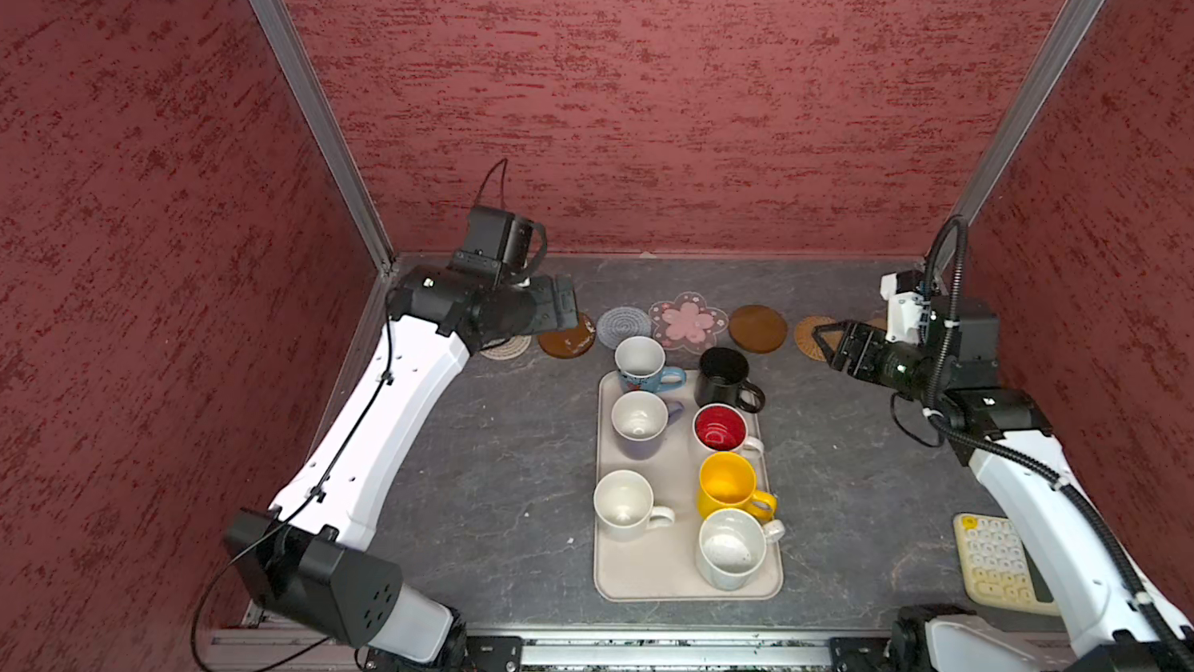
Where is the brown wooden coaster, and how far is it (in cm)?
(758, 329), 111.5 cm
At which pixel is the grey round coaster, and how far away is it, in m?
(616, 324), 1.116 m
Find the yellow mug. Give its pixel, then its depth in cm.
(726, 481), 89.7 cm
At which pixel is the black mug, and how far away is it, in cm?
(722, 378), 99.7 cm
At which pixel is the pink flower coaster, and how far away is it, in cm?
(687, 323), 112.7 cm
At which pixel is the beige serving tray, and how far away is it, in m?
(685, 518), 0.882 m
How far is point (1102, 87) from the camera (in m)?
0.84
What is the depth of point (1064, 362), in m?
0.92
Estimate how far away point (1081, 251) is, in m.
0.88
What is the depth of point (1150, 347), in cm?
75.7
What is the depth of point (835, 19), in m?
0.88
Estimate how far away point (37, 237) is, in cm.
54.6
